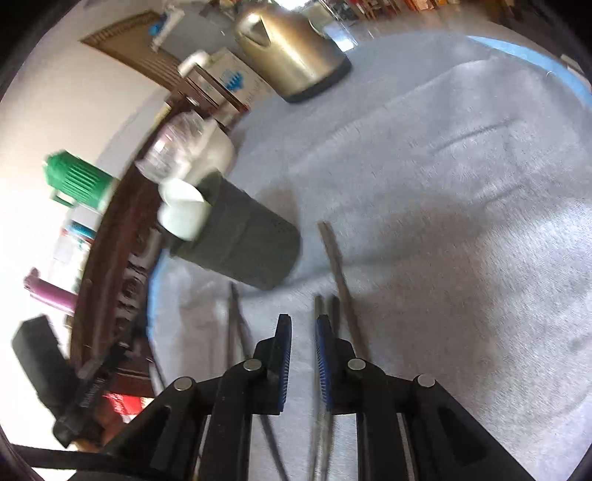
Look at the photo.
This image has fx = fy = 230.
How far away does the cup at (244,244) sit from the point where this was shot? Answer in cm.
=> Around 17.5 centimetres
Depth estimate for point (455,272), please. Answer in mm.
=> Around 122 millimetres
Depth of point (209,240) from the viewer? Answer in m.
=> Around 0.154 metres
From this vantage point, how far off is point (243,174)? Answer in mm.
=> Around 364 millimetres
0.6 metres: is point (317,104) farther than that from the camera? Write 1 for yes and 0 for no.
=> 0
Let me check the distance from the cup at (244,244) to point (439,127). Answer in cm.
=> Around 21.1 centimetres
